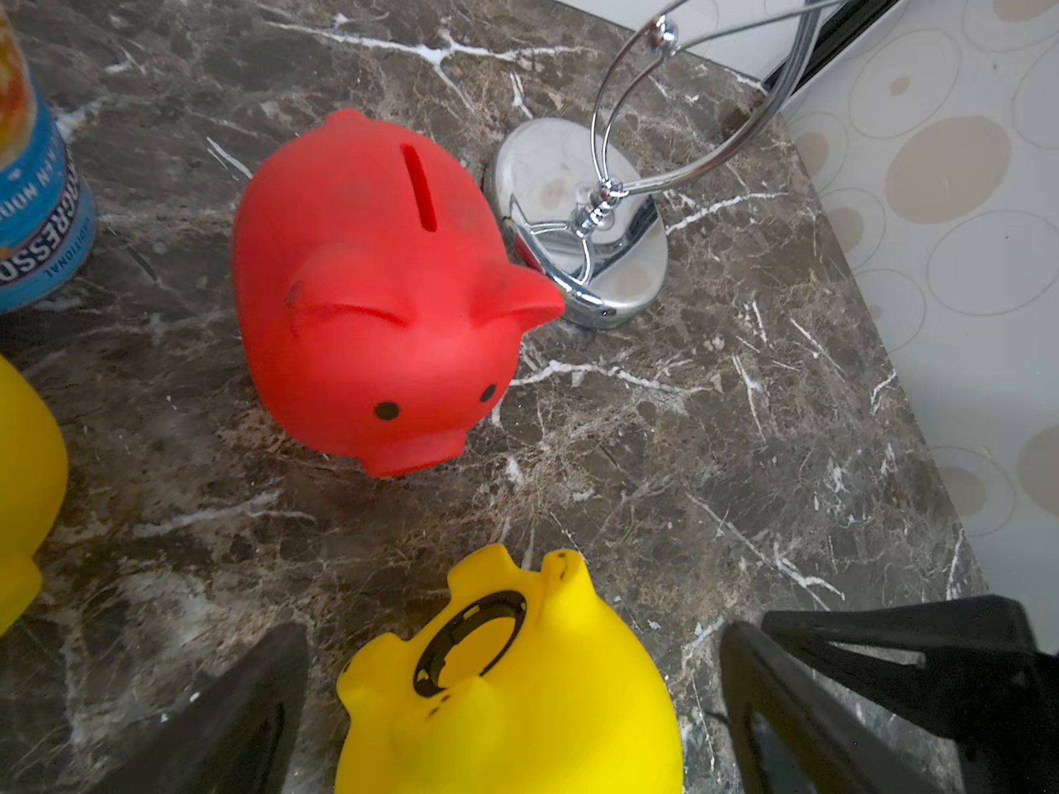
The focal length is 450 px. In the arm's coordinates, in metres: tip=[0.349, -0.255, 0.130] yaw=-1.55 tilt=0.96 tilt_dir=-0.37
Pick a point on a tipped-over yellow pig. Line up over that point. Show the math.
Tipped-over yellow pig: at (521, 728)
Going straight down, the gripper lands at: (381, 620)
Offset right in the image ≈ 0.017 m
Offset up in the image ≈ -0.020 m
Image right, in the arm's axes = (cos(yaw), sin(yaw)) = (cos(-1.55), sin(-1.55)) = (0.021, -1.000)
Image up, in the arm's axes = (-sin(yaw), cos(yaw)) = (1.000, 0.021)
Move = offset right * image right + offset up * image up = 0.017 * (0.021, -1.000) + (-0.020) * (1.000, 0.021) = (-0.020, -0.017) m
Goal = tip + move = (0.349, -0.255) + (-0.020, -0.017) = (0.329, -0.272) m
Length of the move = sqrt((-0.020)^2 + (-0.017)^2) = 0.026 m
Already lined up (within 0.02 m)? 0.026 >= 0.02, so no
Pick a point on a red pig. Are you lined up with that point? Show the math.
Red pig: at (375, 288)
Going straight down, the gripper lands at: (381, 620)
Offset right in the image ≈ -0.036 m
Offset up in the image ≈ 0.078 m
Image right, in the arm's axes = (cos(yaw), sin(yaw)) = (cos(-1.55), sin(-1.55)) = (0.021, -1.000)
Image up, in the arm's axes = (-sin(yaw), cos(yaw)) = (1.000, 0.021)
Move = offset right * image right + offset up * image up = -0.036 * (0.021, -1.000) + 0.078 * (1.000, 0.021) = (0.077, 0.038) m
Goal = tip + move = (0.349, -0.255) + (0.077, 0.038) = (0.426, -0.217) m
Length of the move = sqrt(0.077^2 + 0.038^2) = 0.086 m
Lined up (within 0.02 m)? 0.086 >= 0.02, so no
